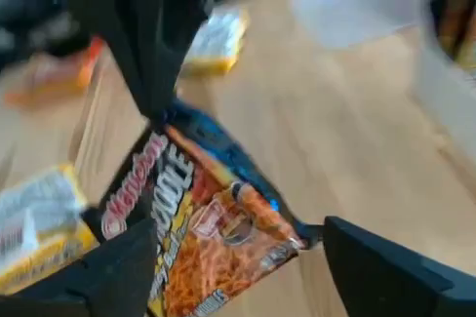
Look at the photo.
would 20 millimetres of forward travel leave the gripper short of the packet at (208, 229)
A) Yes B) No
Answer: A)
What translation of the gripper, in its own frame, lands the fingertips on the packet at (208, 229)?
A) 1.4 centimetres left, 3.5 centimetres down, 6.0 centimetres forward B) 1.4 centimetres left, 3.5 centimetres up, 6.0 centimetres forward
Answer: A)
